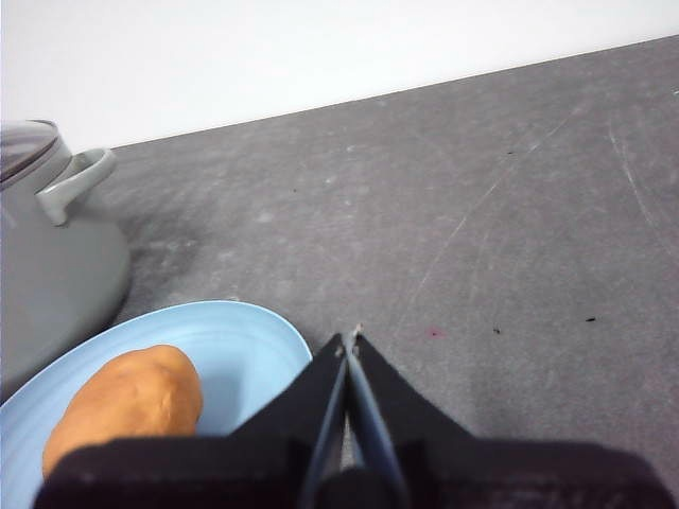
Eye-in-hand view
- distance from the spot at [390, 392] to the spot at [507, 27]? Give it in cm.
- 68.1 cm
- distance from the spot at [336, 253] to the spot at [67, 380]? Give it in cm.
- 20.7 cm
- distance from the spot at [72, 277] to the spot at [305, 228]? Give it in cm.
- 19.0 cm
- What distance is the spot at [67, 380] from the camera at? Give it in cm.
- 30.8 cm
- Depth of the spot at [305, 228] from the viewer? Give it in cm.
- 43.9 cm
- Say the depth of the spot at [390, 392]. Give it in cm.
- 9.5 cm
